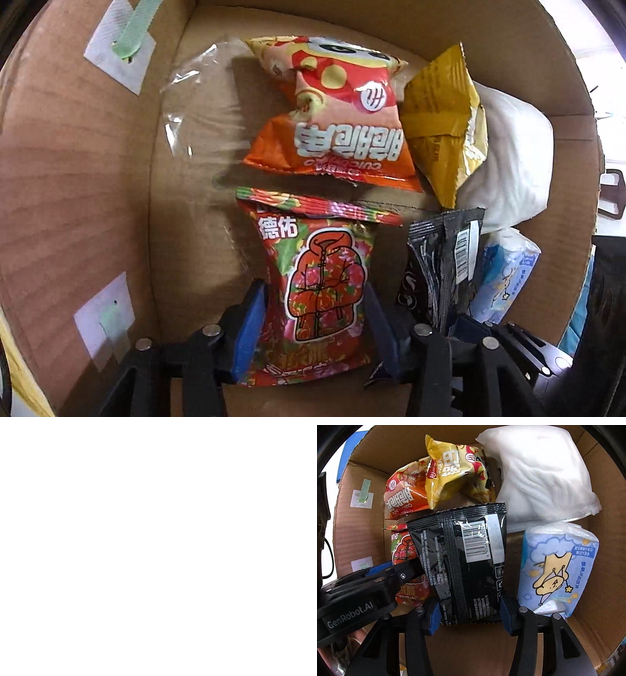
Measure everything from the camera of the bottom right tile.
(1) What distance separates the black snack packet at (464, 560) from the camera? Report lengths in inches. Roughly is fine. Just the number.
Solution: 3
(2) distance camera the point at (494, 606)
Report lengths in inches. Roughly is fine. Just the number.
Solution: 4
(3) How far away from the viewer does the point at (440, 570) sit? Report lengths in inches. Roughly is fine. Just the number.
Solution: 3
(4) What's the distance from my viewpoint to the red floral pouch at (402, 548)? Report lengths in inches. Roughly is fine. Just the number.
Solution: 5
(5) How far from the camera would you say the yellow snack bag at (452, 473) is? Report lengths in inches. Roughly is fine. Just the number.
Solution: 3
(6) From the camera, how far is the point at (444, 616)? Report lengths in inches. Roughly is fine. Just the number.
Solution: 4
